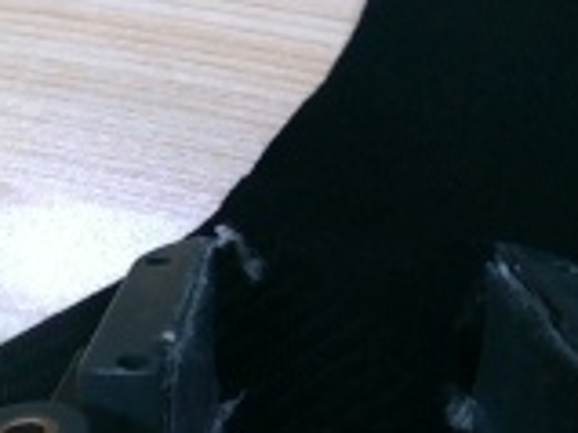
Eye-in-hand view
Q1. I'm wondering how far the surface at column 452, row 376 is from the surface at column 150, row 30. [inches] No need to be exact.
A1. Approx. 3in.

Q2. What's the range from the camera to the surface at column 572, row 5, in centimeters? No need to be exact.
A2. Approx. 13cm.

